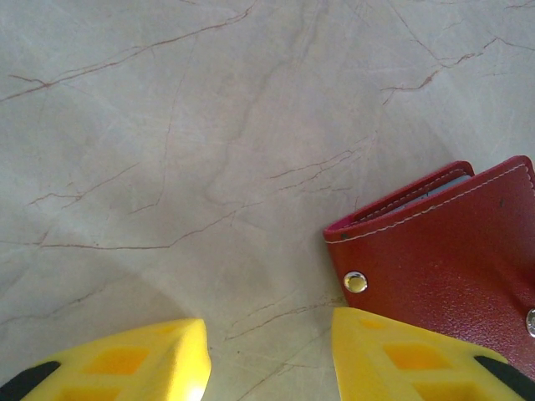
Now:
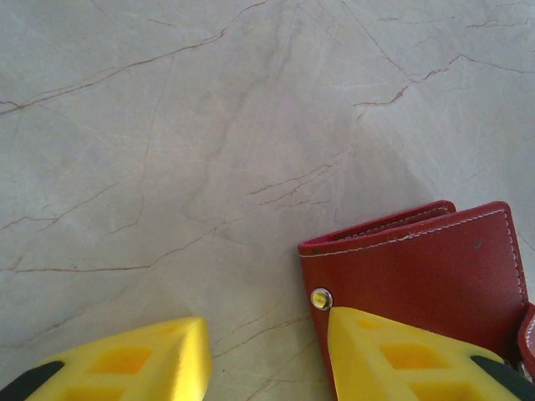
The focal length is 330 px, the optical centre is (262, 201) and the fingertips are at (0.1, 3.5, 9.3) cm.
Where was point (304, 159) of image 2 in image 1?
[326, 144]
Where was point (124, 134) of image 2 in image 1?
[146, 113]
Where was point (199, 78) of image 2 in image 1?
[222, 58]
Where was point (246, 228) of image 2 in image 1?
[265, 212]
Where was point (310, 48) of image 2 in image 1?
[337, 29]
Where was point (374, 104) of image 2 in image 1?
[400, 89]
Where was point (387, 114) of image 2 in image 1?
[414, 100]
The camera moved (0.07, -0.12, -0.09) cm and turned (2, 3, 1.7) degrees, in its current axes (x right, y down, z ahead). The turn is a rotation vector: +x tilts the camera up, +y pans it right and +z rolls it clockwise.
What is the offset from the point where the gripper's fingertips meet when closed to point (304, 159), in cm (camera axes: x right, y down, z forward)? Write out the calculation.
Match in image 1: (326, 144)
Lens distortion: small
With the camera's turn undone = (326, 144) rotated by (-2, -3, -1.7) degrees = (306, 155)
Disparity in y = 155 - 159 = -4 px, too small to triangulate
Depth by eye ≈ 10.3 cm
Right of the camera = (x - centre x) * depth / focal length = (304 - 262) * 10.3 / 330 = 1.3 cm
Down from the camera = (y - centre y) * depth / focal length = (159 - 201) * 10.3 / 330 = -1.3 cm
Offset = (right, down, depth) - fingertips = (1.3, -1.3, 10.3) - (0.1, 3.5, 9.3) = (1.2, -4.8, 1.0) cm
Would closing now pinch that exact spot? no
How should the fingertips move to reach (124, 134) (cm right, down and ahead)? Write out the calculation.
Match in image 1: (146, 113)
Lens distortion: small
With the camera's turn undone = (146, 113) rotated by (-2, -3, -1.7) degrees = (125, 127)
Disparity in y = 127 - 134 = -7 px, too small to triangulate
Depth by eye ≈ 8.3 cm
Right of the camera = (x - centre x) * depth / focal length = (124 - 262) * 8.3 / 330 = -3.5 cm
Down from the camera = (y - centre y) * depth / focal length = (134 - 201) * 8.3 / 330 = -1.7 cm
Offset = (right, down, depth) - fingertips = (-3.5, -1.7, 8.3) - (0.1, 3.5, 9.3) = (-3.6, -5.2, -1.0) cm
Would closing now pinch that exact spot? no
